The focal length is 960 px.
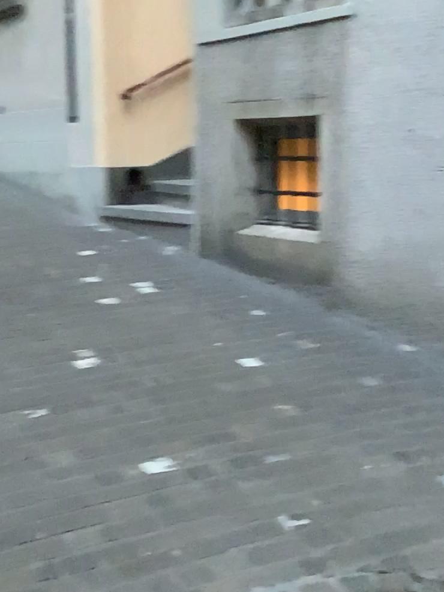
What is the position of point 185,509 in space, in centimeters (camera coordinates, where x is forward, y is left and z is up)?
(297, 11, -66)

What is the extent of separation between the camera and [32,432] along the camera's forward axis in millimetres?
3500

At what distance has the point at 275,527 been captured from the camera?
2.88 metres

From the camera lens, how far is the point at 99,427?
356cm

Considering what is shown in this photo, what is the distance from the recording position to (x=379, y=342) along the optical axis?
4.64m

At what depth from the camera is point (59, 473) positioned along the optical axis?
126 inches

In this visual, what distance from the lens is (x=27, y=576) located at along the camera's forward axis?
258 cm

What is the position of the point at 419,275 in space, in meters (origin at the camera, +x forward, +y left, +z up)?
(4.71, -0.98, 0.10)

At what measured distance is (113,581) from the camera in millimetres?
2568

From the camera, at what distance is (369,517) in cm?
295

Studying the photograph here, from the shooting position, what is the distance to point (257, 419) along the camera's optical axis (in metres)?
3.68
